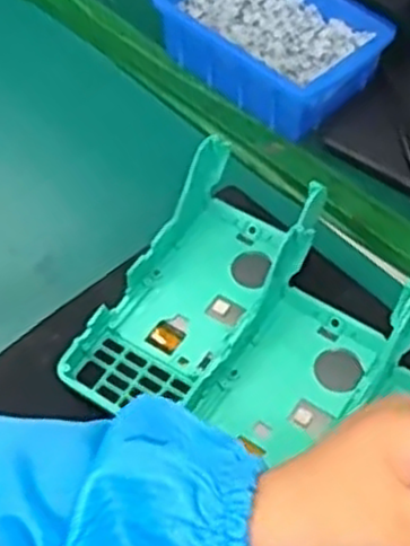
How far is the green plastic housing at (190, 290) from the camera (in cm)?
47.1
